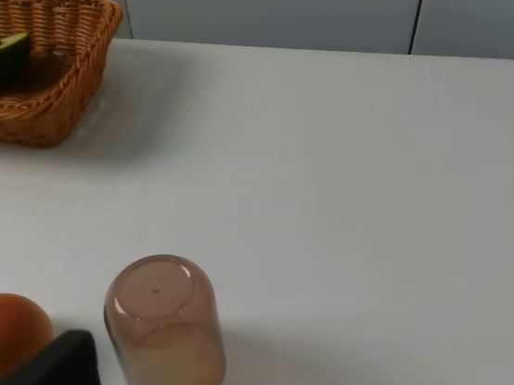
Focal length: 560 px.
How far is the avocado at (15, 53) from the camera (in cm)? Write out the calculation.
Real span ≈ 4.4 cm
Edge pixels: (15, 34), (15, 75)
Span in the image = 75 − 34 = 41 px
Distance = focal length × real span / span in the image = 560 × 4.4 / 41 = 60.1 cm
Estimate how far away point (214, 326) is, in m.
0.34
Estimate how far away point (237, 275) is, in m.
0.45
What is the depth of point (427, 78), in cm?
64.9
